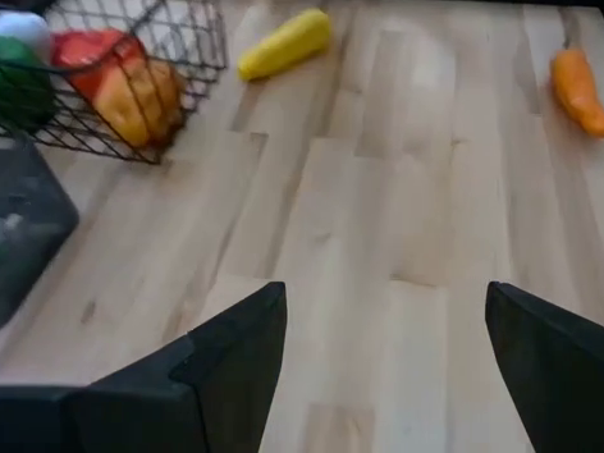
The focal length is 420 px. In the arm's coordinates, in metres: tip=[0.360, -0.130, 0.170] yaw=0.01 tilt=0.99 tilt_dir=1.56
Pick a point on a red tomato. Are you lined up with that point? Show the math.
Red tomato: pixel (83, 47)
Spot straight below the gripper: (362, 433)
Error right in the picture ≈ -0.263 m
Error up in the picture ≈ 0.322 m
Picture right, in the arm's axes = (cos(yaw), sin(yaw)) = (cos(0.01), sin(0.01)) = (1.000, 0.010)
Picture up, in the arm's axes = (-sin(yaw), cos(yaw)) = (-0.010, 1.000)
Move = error right × picture right + error up × picture up = -0.263 × (1.000, 0.010) + 0.322 × (-0.010, 1.000) = (-0.266, 0.319) m
New position = tip + move = (0.360, -0.130) + (-0.266, 0.319) = (0.094, 0.189) m
Distance to move = √((-0.266)² + 0.319²) = 0.415 m
Lined up (within 0.02 m)? 0.415 ≥ 0.02, so no
